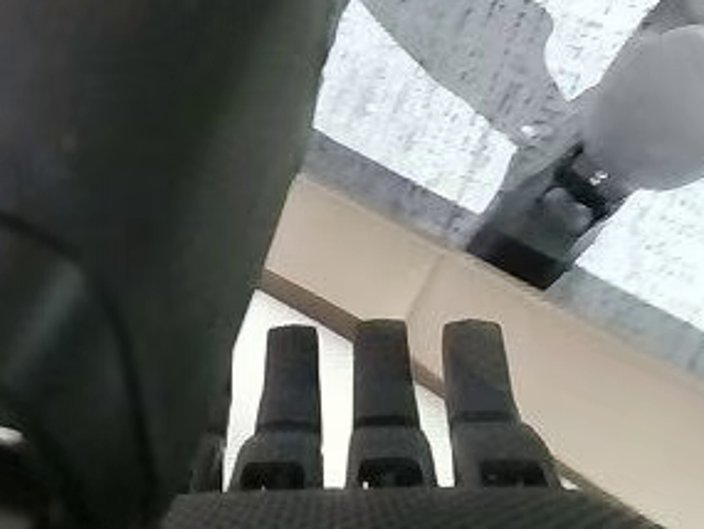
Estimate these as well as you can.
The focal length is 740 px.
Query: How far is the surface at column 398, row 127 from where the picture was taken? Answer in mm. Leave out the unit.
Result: 622
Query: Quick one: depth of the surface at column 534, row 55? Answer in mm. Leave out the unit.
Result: 608
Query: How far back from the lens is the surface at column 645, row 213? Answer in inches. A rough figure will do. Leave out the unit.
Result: 24
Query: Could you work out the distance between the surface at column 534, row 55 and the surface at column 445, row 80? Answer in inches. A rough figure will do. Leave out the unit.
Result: 3
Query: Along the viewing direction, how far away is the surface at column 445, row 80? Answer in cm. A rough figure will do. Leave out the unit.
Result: 62
